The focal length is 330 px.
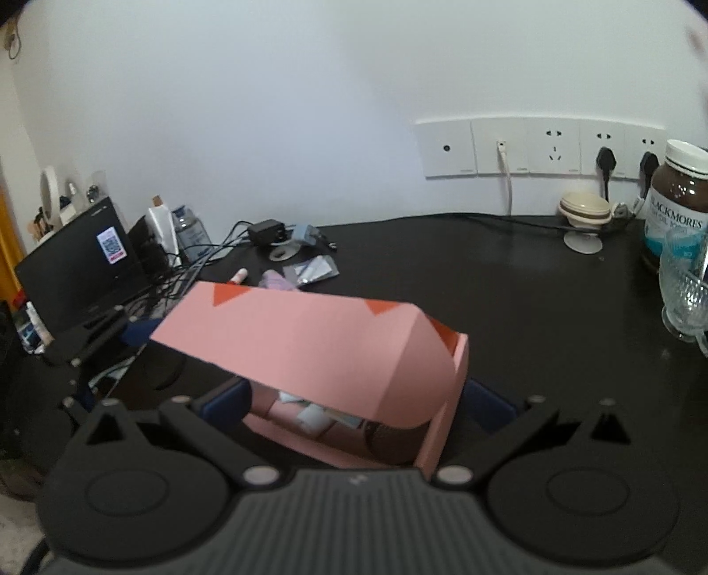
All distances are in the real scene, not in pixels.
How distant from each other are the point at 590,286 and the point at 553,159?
21.3 cm

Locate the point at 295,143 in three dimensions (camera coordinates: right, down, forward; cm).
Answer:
(-10.6, -28.1, 52.9)

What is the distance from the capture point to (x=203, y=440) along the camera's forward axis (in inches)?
2.69

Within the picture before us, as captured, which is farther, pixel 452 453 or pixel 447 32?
pixel 447 32

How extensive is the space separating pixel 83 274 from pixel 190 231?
290mm

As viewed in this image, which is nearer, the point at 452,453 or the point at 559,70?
the point at 452,453

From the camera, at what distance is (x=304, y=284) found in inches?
17.78

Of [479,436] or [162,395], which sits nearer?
[479,436]

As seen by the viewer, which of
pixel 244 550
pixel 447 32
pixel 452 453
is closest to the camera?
pixel 244 550

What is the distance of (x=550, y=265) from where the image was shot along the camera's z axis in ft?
1.158

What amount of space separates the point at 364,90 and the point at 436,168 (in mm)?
170

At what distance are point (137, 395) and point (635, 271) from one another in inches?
26.64

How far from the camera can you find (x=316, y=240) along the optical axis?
555 millimetres

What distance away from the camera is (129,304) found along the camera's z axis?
2.004ft

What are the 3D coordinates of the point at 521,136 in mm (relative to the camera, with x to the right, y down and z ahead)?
(244, -241, 391)

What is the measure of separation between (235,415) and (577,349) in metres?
0.293

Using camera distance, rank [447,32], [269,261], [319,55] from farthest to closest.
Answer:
1. [269,261]
2. [319,55]
3. [447,32]

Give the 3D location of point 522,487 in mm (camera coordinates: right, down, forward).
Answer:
(30, 34, 47)

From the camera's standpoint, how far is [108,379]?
1.356ft

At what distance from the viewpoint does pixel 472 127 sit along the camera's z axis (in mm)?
412

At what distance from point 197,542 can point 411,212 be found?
0.555 m

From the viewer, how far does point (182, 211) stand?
2.232 feet

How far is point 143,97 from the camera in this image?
0.538 m
